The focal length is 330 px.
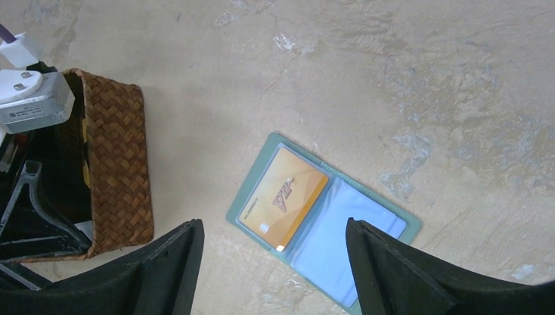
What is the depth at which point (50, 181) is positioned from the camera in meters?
0.322

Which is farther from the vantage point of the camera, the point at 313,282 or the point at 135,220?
the point at 135,220

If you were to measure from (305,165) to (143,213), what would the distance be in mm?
192

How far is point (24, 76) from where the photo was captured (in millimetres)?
243

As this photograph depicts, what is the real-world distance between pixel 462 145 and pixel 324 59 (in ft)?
0.474

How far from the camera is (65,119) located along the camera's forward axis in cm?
24.4

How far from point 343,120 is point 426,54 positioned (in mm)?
91

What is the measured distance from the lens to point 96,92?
332 mm

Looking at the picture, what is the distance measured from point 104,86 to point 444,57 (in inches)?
13.06

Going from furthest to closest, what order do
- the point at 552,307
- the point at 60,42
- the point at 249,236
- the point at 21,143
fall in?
the point at 60,42 > the point at 249,236 > the point at 21,143 > the point at 552,307

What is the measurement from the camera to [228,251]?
347 millimetres

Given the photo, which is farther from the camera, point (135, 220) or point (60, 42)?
point (60, 42)

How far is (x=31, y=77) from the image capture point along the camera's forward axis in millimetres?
240

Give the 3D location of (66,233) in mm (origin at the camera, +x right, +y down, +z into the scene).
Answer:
(-191, 69, 297)

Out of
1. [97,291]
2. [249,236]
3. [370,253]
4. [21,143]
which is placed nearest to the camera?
[97,291]

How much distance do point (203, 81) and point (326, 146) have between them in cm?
15.7

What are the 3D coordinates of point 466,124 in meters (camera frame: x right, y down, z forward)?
(0.156, -0.027, 0.269)

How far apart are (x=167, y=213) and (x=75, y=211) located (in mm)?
92

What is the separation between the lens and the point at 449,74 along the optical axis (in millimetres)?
274

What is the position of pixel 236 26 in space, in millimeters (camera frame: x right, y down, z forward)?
(-44, -140, 350)

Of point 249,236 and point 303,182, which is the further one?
point 249,236

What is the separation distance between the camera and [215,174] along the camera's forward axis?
1.165 ft

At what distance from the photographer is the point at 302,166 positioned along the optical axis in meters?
0.314
